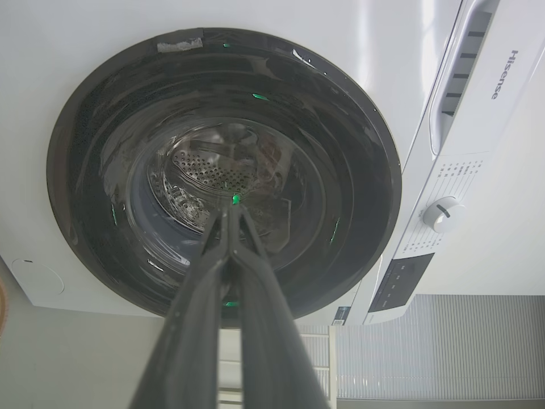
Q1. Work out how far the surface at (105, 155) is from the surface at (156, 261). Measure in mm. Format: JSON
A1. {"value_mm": 207}

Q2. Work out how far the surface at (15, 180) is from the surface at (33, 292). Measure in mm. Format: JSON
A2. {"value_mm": 281}

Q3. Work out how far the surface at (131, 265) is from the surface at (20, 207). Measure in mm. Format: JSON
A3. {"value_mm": 223}

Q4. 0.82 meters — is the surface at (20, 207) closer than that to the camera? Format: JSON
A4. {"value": true}

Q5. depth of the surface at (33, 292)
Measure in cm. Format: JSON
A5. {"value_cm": 53.3}

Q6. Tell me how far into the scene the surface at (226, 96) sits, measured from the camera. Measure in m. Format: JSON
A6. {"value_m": 0.321}

